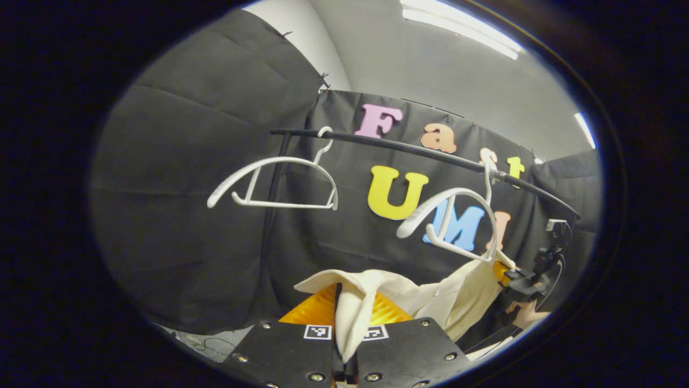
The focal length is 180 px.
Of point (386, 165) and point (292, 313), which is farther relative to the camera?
point (386, 165)

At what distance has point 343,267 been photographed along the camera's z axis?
87.7cm

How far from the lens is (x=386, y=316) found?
0.082 metres

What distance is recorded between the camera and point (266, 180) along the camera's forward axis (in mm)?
892

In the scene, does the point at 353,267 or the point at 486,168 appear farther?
the point at 353,267

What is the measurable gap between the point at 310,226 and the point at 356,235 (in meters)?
0.256

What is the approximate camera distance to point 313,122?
1011mm

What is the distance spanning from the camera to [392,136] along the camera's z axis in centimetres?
91.3

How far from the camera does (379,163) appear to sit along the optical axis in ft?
2.958

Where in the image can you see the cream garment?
(430, 302)

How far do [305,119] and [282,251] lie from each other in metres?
0.972

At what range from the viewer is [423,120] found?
859 mm

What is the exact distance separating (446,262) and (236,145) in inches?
50.73

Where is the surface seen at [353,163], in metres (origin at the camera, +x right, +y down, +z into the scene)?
(0.056, -0.213, 0.929)

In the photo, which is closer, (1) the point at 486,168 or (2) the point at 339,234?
(1) the point at 486,168

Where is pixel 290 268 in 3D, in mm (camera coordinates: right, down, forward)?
(-317, 492, 927)

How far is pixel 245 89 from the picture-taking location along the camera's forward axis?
558 mm

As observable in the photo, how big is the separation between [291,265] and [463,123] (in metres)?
1.426

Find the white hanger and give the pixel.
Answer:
(457, 221)

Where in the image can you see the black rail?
(410,148)
